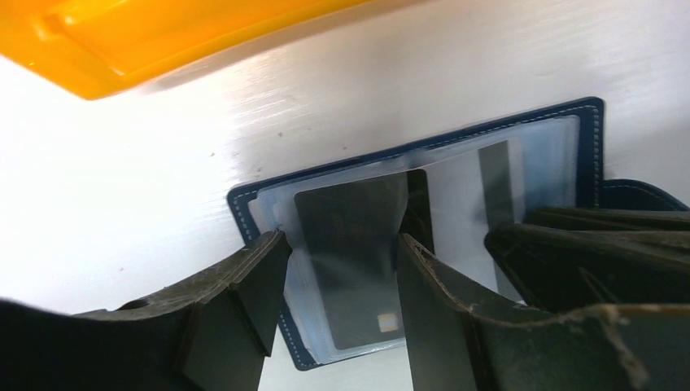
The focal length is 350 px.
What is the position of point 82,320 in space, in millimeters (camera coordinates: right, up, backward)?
(-32, -14, -42)

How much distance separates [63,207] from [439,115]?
0.159 m

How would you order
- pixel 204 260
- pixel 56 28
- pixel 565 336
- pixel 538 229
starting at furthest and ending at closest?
1. pixel 204 260
2. pixel 538 229
3. pixel 56 28
4. pixel 565 336

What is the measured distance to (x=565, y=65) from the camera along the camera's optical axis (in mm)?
137

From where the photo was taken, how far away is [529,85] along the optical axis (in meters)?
0.140

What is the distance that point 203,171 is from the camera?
0.143 metres

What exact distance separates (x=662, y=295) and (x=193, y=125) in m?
0.161

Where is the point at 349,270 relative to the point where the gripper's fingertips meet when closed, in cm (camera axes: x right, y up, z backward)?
(0.5, -1.7, -1.8)

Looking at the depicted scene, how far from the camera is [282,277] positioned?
0.140 meters

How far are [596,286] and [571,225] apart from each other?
0.132 feet

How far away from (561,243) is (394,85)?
0.081 metres

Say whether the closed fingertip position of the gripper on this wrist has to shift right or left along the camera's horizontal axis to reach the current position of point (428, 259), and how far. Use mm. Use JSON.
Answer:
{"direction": "right", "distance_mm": 29}

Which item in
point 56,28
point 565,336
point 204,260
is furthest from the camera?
point 204,260

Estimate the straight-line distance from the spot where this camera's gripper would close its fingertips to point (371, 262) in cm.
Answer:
2.7

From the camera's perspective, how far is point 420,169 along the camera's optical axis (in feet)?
0.491

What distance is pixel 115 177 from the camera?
141 mm

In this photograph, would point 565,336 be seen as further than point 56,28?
No

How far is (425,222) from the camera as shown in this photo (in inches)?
6.33

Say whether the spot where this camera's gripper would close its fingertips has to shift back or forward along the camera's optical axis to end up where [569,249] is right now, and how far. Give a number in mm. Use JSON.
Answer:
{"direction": "back", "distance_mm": 35}

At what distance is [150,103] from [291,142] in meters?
0.054

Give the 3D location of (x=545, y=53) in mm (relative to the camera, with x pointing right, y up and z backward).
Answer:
(75, 56, -135)

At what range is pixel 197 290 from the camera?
8.3 centimetres

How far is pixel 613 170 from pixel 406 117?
10.0 centimetres

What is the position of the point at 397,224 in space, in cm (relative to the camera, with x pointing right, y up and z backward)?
(2.1, -1.1, -16.0)

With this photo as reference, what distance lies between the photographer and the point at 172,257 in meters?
0.158

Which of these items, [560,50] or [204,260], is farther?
[204,260]

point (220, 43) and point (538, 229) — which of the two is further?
point (538, 229)
